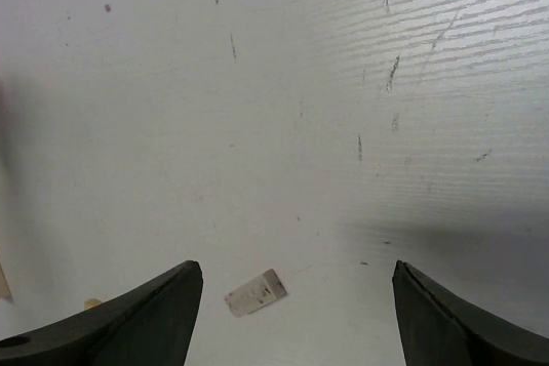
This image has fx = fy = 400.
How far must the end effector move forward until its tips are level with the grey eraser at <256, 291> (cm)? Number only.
6.4
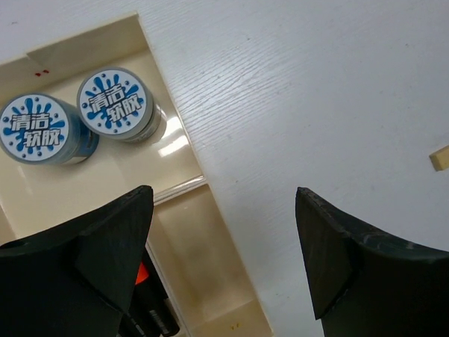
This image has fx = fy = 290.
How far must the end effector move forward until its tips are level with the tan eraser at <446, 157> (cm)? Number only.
15.4
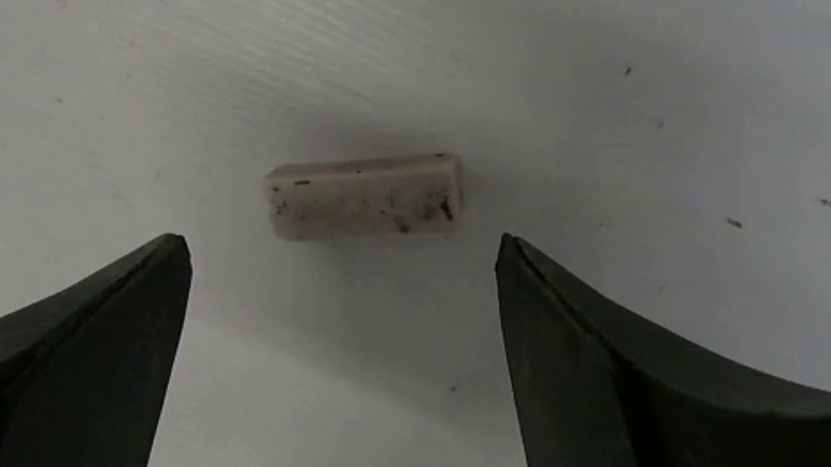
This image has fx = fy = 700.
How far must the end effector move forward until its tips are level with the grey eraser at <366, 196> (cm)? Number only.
3.5
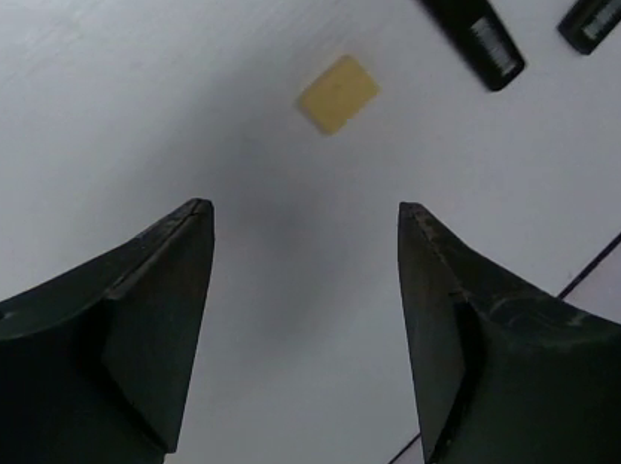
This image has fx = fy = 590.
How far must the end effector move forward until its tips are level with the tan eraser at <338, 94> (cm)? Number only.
10.9
